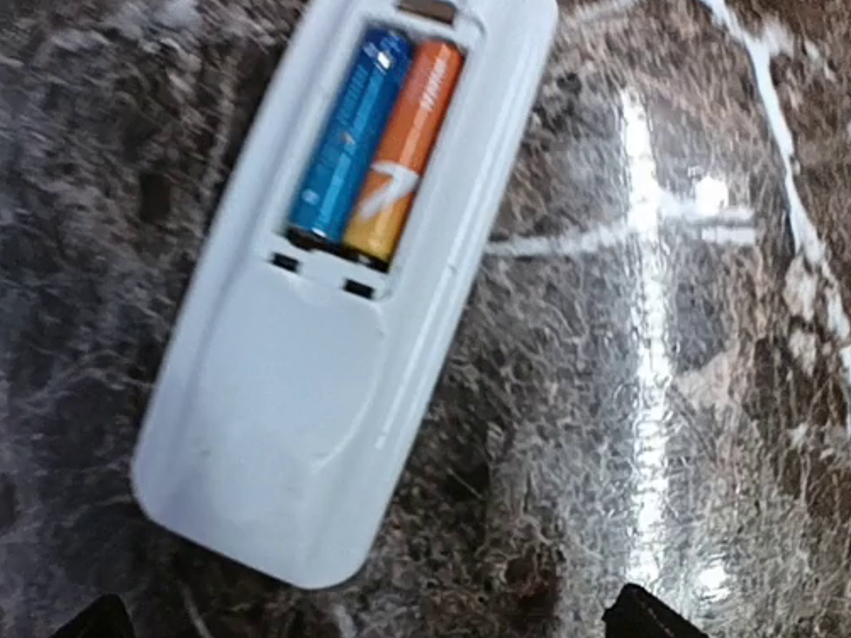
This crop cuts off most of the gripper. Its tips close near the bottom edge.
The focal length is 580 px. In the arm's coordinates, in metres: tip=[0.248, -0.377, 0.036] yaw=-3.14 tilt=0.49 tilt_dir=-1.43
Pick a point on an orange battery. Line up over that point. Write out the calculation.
Orange battery: at (385, 197)
Spot straight below the gripper: (379, 585)
Gap right in the image ~ 0.003 m
Gap up in the image ~ 0.075 m
Image right, in the arm's axes = (cos(yaw), sin(yaw)) = (cos(-3.14), sin(-3.14)) = (-1.000, -0.002)
Image up, in the arm's axes = (-sin(yaw), cos(yaw)) = (0.002, -1.000)
Move = gap right * image right + gap up * image up = 0.003 * (-1.000, -0.002) + 0.075 * (0.002, -1.000) = (-0.003, -0.075) m
Target = tip + move = (0.248, -0.377) + (-0.003, -0.075) = (0.245, -0.452) m
Distance to move = sqrt((-0.003)**2 + (-0.075)**2) = 0.075 m
Lined up before moving (within 0.02 m)? 0.075 >= 0.02, so no
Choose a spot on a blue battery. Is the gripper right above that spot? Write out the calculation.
Blue battery: at (356, 124)
Spot straight below the gripper: (379, 585)
Gap right in the image ~ -0.002 m
Gap up in the image ~ 0.090 m
Image right, in the arm's axes = (cos(yaw), sin(yaw)) = (cos(-3.14), sin(-3.14)) = (-1.000, -0.002)
Image up, in the arm's axes = (-sin(yaw), cos(yaw)) = (0.002, -1.000)
Move = gap right * image right + gap up * image up = -0.002 * (-1.000, -0.002) + 0.090 * (0.002, -1.000) = (0.002, -0.090) m
Target = tip + move = (0.248, -0.377) + (0.002, -0.090) = (0.250, -0.467) m
Distance to move = sqrt(0.002**2 + (-0.090)**2) = 0.090 m
Lined up (within 0.02 m)? 0.090 >= 0.02, so no
